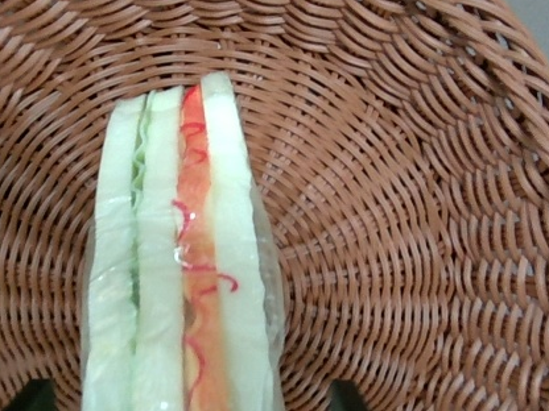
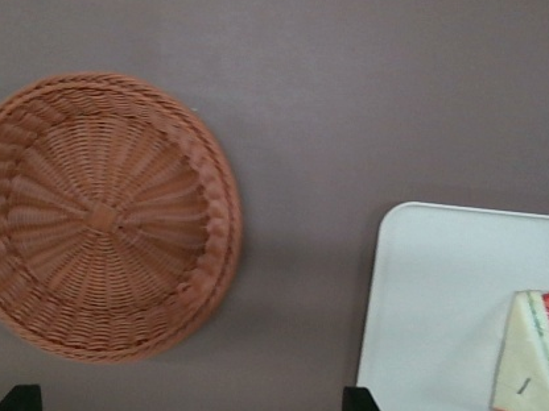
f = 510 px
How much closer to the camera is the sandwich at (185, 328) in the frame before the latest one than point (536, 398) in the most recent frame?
39.1cm
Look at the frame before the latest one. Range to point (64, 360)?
21.9cm
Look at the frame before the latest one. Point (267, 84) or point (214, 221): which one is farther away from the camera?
point (267, 84)
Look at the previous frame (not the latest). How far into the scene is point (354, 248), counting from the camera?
22.0cm
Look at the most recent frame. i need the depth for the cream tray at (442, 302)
56.9cm
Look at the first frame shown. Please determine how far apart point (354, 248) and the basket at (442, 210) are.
4.2cm
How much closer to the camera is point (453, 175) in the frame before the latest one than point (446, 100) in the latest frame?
32.8cm
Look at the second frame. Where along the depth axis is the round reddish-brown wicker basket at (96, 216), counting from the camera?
53.2cm
